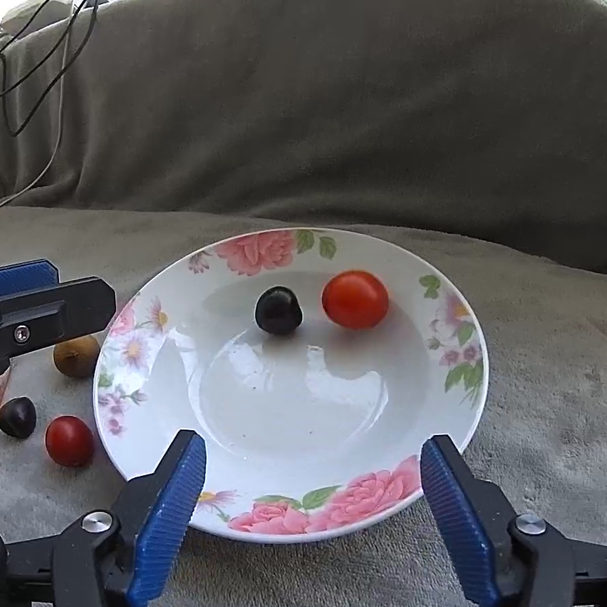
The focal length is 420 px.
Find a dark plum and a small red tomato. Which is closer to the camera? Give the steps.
Dark plum: at (278, 310), depth ≈ 21.7 cm
Small red tomato: at (69, 442), depth ≈ 16.9 cm
Depths: 16.9 < 21.7
Closer to the camera: small red tomato
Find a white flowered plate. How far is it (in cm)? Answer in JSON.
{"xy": [463, 380], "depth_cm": 16.7}
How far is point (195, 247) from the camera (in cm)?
29.2
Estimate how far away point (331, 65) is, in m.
0.243
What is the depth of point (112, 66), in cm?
27.8
